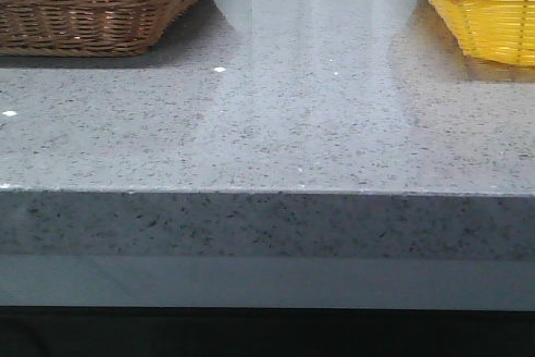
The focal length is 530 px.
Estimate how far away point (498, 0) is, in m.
0.335
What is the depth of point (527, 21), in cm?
35.8
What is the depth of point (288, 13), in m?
0.859
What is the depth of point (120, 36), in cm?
39.9
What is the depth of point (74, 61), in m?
0.418
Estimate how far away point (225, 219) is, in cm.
25.7
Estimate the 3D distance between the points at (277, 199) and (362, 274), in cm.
7.6
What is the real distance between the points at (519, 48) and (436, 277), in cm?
17.2
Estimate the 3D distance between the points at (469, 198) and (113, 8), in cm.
27.1
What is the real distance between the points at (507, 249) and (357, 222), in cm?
7.5
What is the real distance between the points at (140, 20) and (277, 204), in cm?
21.0
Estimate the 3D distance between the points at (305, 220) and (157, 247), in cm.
7.5
